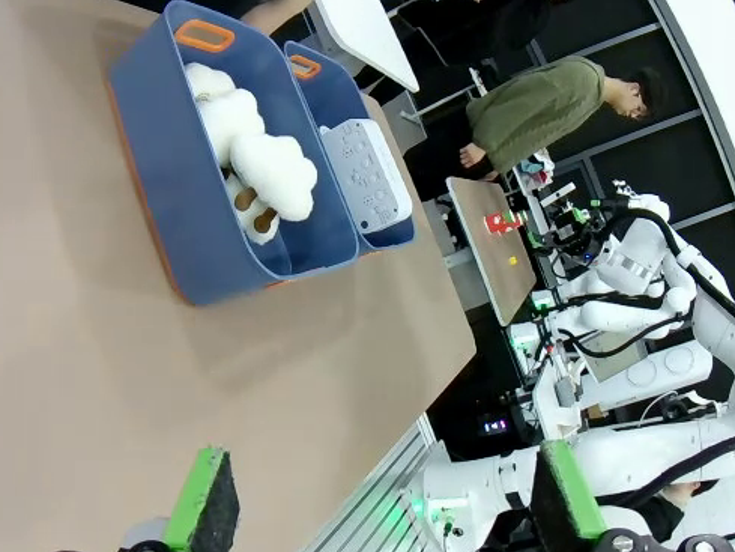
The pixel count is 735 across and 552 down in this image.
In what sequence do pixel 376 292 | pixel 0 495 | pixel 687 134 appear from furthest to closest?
pixel 687 134 > pixel 376 292 > pixel 0 495

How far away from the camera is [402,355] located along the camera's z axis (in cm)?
80.7

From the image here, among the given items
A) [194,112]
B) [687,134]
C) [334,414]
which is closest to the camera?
[194,112]

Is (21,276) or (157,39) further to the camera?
(157,39)

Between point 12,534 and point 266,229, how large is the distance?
0.38 metres

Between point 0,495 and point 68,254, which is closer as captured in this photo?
point 0,495

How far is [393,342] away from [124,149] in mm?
480

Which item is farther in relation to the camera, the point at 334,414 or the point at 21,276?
the point at 334,414

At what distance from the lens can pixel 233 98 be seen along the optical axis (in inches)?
20.46

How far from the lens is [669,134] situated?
3.88 m

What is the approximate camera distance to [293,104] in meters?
0.59

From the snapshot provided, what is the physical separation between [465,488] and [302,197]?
689 mm

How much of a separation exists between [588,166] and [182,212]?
14.372 ft

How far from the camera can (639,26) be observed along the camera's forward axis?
383.1cm

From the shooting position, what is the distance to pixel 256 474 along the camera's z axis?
0.46 m

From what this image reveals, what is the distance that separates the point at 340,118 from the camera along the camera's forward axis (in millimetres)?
786

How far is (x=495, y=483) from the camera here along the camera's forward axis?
36.80 inches

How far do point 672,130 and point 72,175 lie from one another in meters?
4.54

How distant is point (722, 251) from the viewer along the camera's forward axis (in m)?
3.83

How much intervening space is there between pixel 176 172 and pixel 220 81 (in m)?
0.15

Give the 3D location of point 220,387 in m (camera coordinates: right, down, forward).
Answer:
(-0.131, 0.097, 0.463)

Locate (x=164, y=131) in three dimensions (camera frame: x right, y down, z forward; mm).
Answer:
(-170, -123, 427)

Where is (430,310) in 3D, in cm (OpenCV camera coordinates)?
(11.4, 6.2, 98.2)
